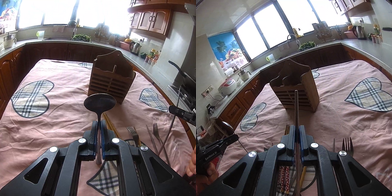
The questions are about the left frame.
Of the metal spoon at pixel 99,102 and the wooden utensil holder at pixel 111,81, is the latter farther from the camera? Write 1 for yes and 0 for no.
1
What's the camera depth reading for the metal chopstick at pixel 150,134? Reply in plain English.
Approximately 0.270 m.
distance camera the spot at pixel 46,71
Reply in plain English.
The depth is 0.429 m.
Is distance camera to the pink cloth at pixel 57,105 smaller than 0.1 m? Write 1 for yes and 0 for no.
0
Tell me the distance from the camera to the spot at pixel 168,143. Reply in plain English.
That's 0.244 m.
